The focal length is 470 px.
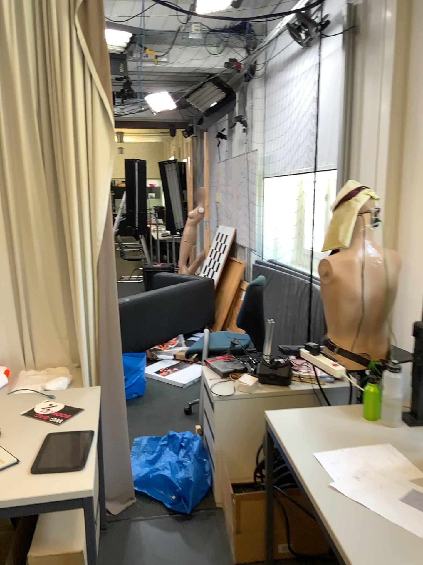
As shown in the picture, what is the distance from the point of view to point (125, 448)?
2457mm

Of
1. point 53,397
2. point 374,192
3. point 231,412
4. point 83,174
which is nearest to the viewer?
point 53,397

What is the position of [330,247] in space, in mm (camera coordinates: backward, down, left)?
(-2096, -130, -536)

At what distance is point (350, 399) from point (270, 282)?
6.99 ft

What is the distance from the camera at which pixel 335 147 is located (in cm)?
319

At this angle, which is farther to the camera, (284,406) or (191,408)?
(191,408)

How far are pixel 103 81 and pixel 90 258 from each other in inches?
33.1

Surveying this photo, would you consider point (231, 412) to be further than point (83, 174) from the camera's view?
Yes

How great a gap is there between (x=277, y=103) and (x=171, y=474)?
3.17 meters

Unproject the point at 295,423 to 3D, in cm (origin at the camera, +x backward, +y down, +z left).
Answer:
(-180, 57, -33)

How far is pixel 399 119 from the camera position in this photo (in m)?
2.35

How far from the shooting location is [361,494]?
138cm

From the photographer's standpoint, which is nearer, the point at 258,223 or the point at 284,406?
the point at 284,406

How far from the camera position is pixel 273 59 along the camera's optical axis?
13.6ft

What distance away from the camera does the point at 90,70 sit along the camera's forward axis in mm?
2131

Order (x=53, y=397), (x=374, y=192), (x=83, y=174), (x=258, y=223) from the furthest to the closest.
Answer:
(x=258, y=223), (x=374, y=192), (x=83, y=174), (x=53, y=397)

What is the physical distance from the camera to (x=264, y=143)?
177 inches

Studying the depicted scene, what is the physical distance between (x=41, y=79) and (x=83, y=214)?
636 mm

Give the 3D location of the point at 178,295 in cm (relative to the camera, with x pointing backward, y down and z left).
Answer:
(-494, 20, 34)

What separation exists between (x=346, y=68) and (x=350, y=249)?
1347mm

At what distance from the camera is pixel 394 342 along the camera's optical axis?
2.45 meters

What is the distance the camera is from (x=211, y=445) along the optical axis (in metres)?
2.38

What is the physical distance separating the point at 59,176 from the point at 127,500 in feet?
5.60
